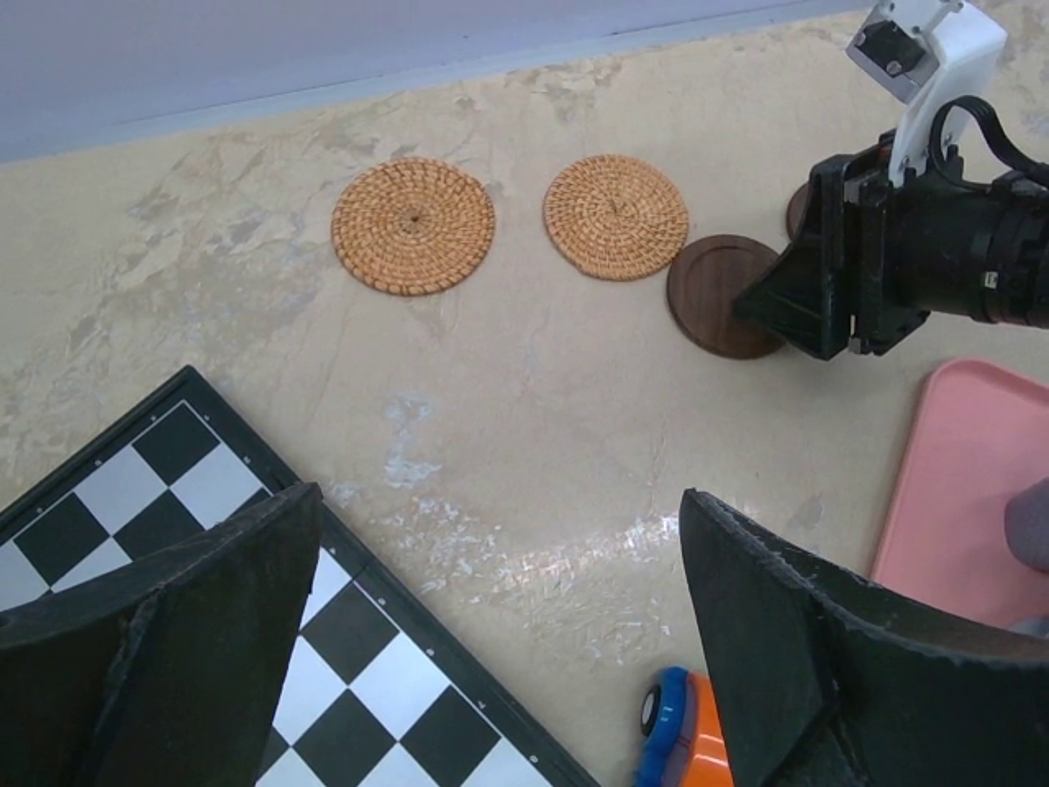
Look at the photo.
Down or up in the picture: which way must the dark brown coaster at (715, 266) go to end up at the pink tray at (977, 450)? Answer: Down.
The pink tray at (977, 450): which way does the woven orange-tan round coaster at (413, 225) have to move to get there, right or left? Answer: Right.
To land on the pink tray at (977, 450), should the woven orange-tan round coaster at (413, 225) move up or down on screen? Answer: Down.
